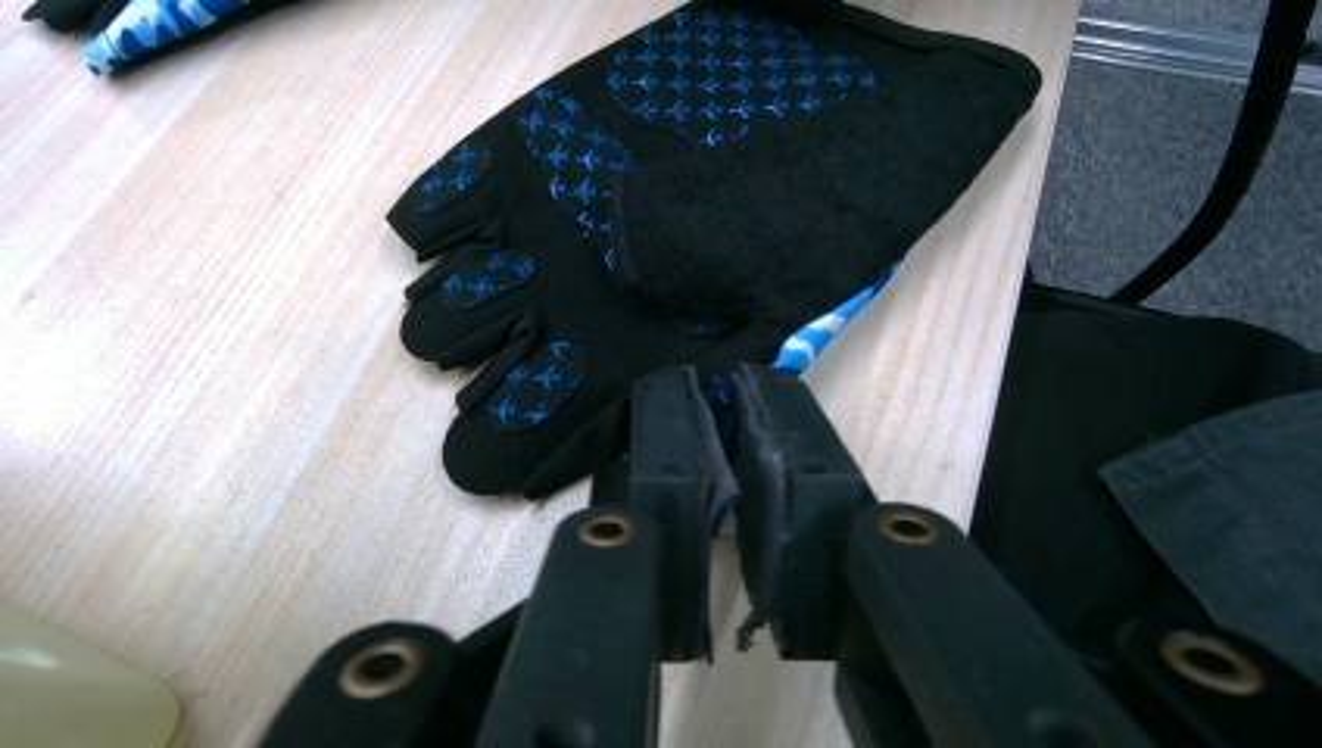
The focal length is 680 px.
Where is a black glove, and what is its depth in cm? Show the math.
Position in the image: (837, 116)
Endpoints: (431, 360), (953, 38)
Apparent span = sqrt((953 - 431)^2 + (360 - 38)^2) = 613 px
Actual span ≈ 12.4 cm
Distance = focal length * actual span / apparent span = 680 * 12.4 / 613 = 13.8 cm
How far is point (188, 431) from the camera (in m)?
0.125
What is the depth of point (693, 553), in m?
0.072
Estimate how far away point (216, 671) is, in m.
0.107
